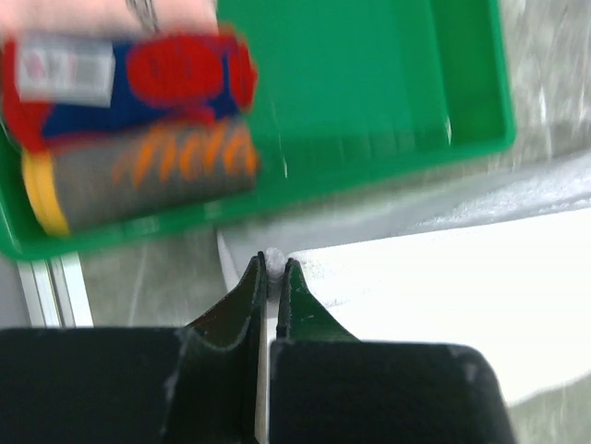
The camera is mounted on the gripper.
Planning a pinch grasp on the towel near (142, 171): how wide is it? In metres, please.
Answer:
About 0.052 m.
Let me know the length of the towel near (142, 171). In metres, please.
Answer:
About 0.133 m.
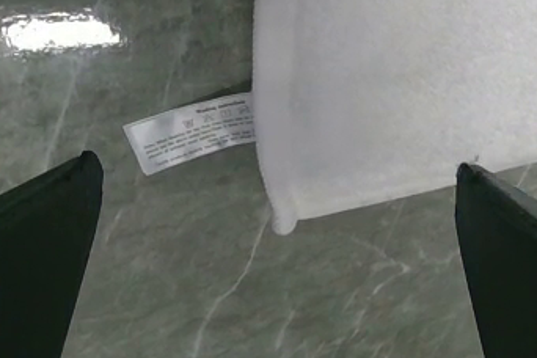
Let me know the length of the care label near (189, 132). In metres, please.
Answer:
About 0.053 m.
